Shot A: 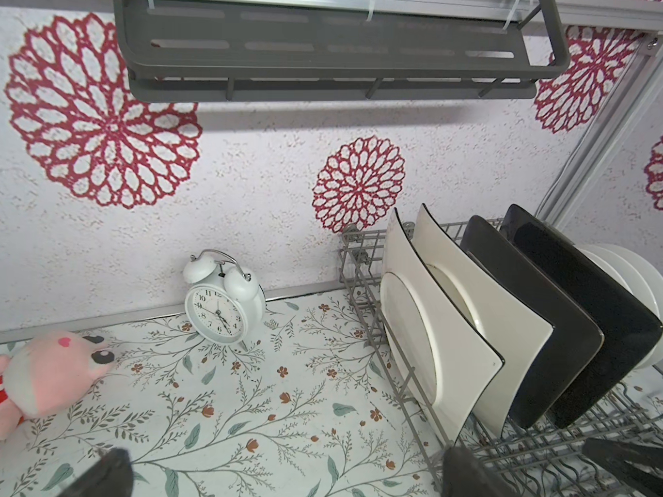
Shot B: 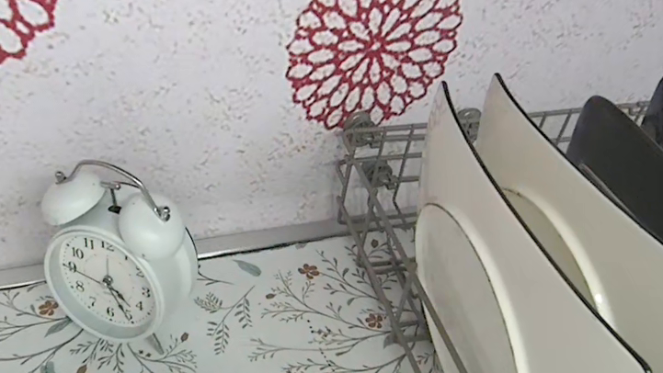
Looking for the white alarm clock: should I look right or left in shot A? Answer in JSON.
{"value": "left"}
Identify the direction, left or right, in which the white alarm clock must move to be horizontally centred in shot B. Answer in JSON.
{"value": "right"}
